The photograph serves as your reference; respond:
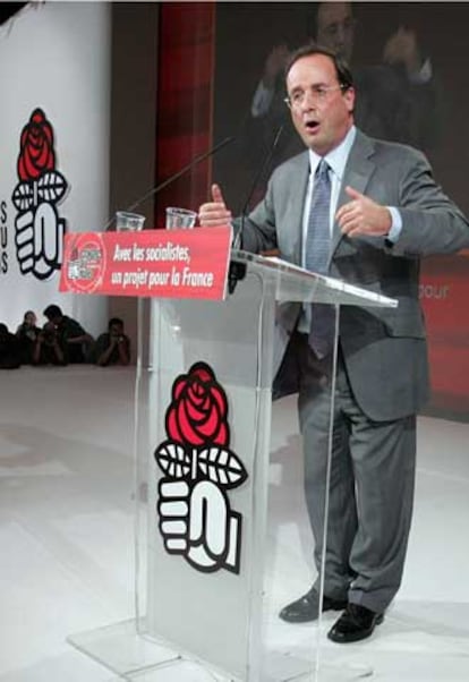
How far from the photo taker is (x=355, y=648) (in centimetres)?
210

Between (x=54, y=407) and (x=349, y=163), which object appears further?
(x=54, y=407)

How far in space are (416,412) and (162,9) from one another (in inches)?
324

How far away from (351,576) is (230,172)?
19.9ft

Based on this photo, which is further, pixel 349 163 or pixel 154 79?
pixel 154 79

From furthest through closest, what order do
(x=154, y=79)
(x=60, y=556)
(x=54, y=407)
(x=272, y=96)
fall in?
1. (x=154, y=79)
2. (x=272, y=96)
3. (x=54, y=407)
4. (x=60, y=556)

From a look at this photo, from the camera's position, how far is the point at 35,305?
9.55 metres

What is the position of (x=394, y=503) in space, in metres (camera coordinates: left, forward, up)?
(-0.39, 2.10, -0.40)

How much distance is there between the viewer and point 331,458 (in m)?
2.08

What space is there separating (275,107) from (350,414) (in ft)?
18.9

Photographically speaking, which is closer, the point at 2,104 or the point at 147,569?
the point at 147,569

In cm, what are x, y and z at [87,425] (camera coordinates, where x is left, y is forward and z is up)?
(92, 535, -53)

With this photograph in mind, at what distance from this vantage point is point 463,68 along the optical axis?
5.94 meters

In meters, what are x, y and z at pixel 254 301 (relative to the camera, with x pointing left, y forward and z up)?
(-0.04, 1.67, 0.08)

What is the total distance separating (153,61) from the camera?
9.44 m

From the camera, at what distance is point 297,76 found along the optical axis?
1982 mm

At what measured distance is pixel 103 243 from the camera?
1758mm

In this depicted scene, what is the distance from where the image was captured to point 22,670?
6.43 feet

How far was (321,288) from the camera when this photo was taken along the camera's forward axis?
1656mm

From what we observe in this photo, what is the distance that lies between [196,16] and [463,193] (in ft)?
13.3

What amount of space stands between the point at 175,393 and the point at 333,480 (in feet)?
1.79

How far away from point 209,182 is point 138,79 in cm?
190

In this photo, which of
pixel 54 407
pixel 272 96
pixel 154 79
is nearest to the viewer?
pixel 54 407
